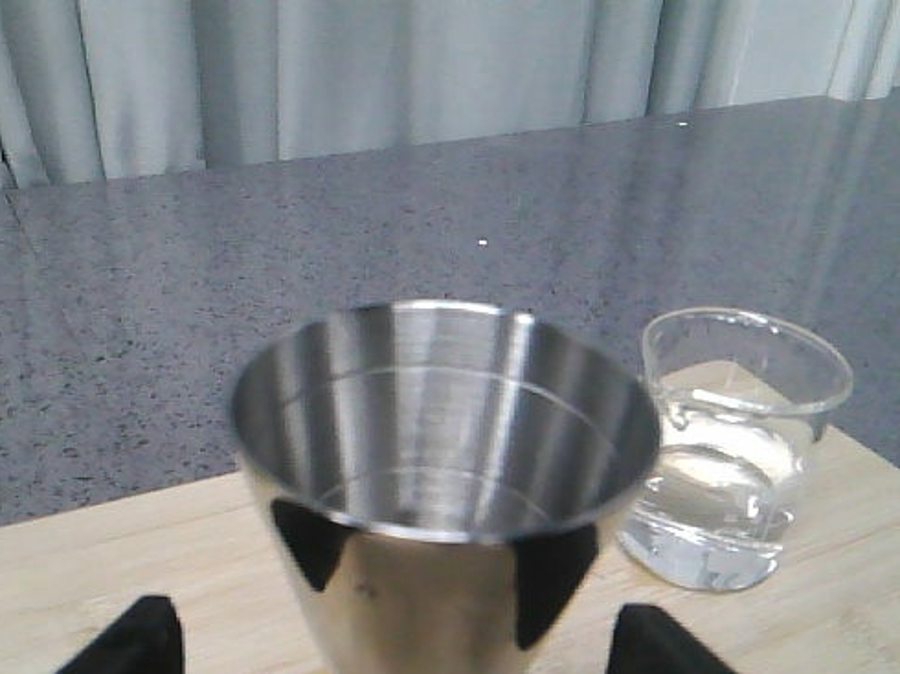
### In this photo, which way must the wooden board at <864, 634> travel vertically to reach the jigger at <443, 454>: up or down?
Up.

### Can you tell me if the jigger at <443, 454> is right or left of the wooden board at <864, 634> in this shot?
Left.

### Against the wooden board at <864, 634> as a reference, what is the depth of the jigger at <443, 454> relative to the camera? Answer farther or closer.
Closer.

